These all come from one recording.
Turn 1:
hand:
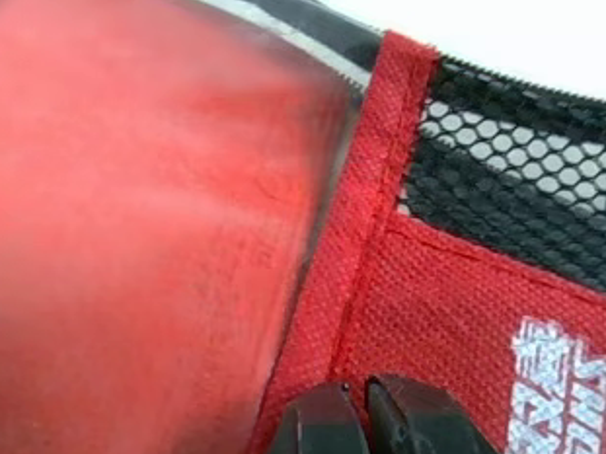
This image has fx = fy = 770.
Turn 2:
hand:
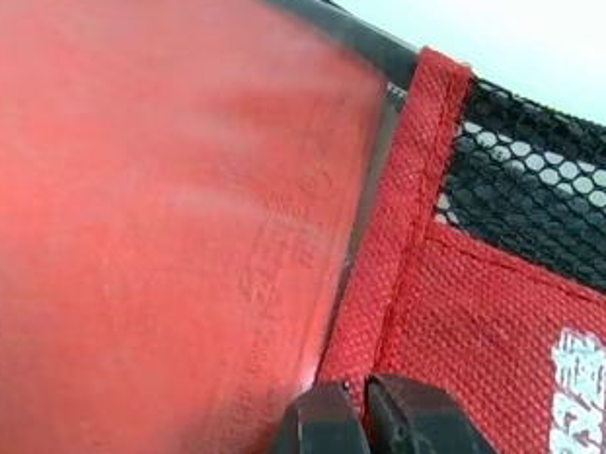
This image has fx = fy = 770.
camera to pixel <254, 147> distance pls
approx. 13.5 cm
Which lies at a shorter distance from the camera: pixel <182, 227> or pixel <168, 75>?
pixel <182, 227>
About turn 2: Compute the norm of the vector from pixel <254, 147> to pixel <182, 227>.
approx. 2.3 cm
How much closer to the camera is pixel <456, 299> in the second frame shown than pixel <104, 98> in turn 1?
2.3 cm
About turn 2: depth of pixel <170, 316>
approx. 10.8 cm
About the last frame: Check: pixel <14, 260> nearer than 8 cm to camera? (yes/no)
no
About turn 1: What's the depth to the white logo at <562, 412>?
approx. 11.2 cm
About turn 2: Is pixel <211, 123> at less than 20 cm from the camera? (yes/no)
yes
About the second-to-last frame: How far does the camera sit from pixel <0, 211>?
approx. 12.1 cm
